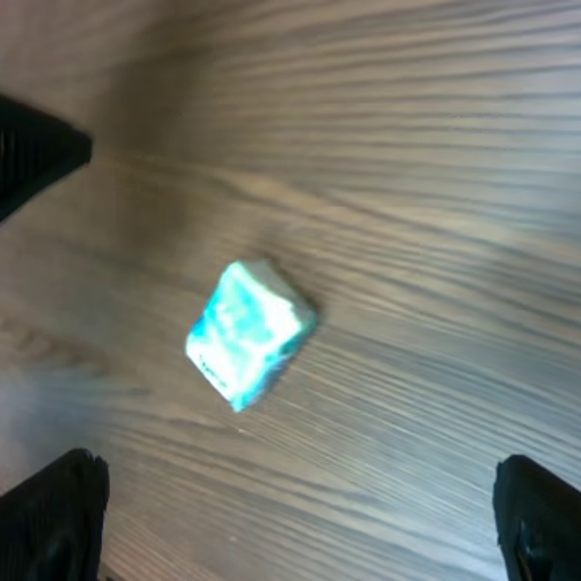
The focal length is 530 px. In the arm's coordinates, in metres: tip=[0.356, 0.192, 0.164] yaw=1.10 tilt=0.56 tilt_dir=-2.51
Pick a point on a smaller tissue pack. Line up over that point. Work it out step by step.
Smaller tissue pack: at (254, 328)
Spot straight below the gripper: (495, 305)
Error right in the picture ~ -0.118 m
Error up in the picture ~ -0.021 m
Picture right, in the arm's axes = (cos(yaw), sin(yaw)) = (cos(1.10), sin(1.10)) = (0.454, 0.891)
Picture up, in the arm's axes = (-sin(yaw), cos(yaw)) = (-0.891, 0.454)
Move = error right * picture right + error up * picture up = -0.118 * (0.454, 0.891) + (-0.021) * (-0.891, 0.454) = (-0.035, -0.115) m
Goal = tip + move = (0.356, 0.192) + (-0.035, -0.115) = (0.321, 0.077) m
Distance to move = sqrt((-0.035)**2 + (-0.115)**2) = 0.120 m
Lined up to begin with (within 0.02 m)? 0.120 >= 0.02, so no
